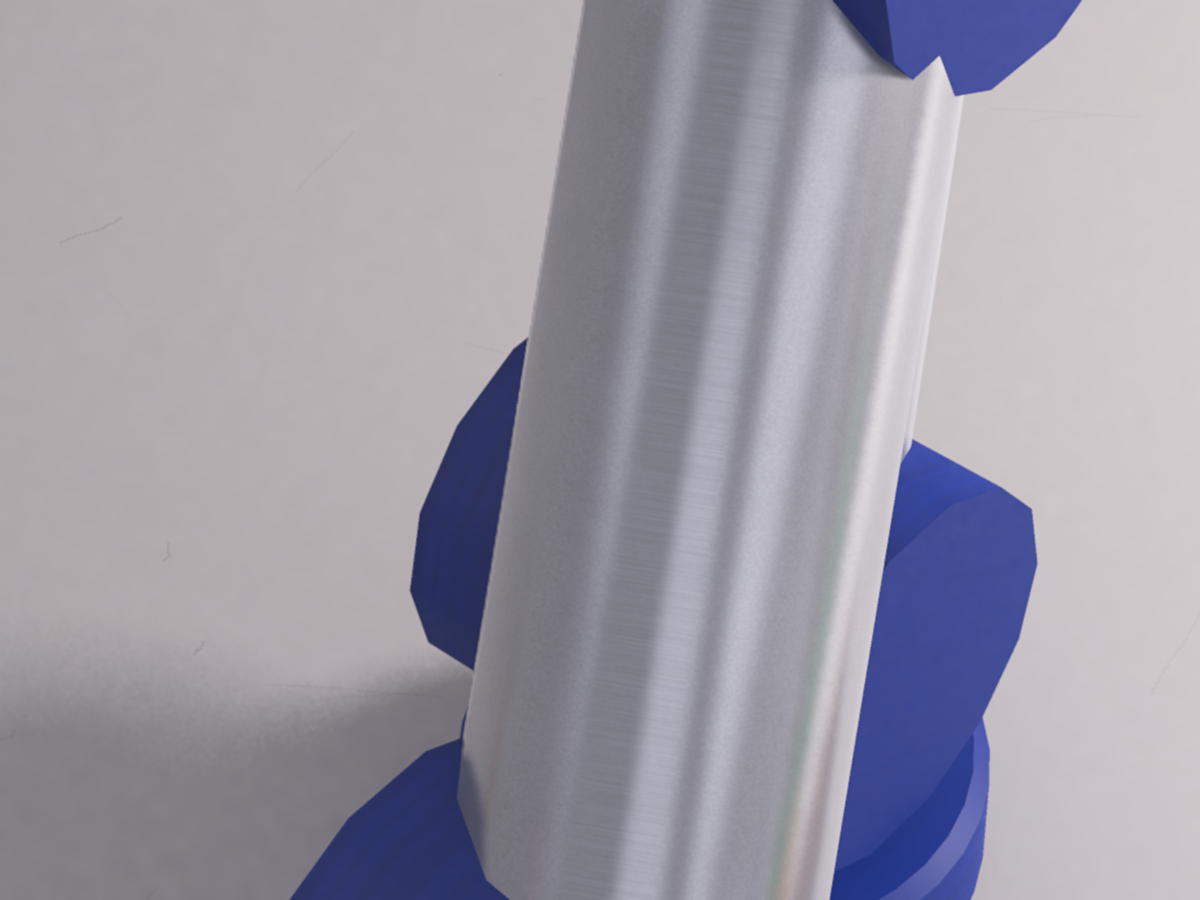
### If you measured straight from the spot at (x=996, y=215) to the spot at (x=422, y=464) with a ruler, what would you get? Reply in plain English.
The distance is about 19.3 centimeters.

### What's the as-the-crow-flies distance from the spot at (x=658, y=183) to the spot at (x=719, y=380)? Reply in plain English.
I get 3.8 centimeters.

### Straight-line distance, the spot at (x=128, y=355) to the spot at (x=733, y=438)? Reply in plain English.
Around 39.2 centimeters.

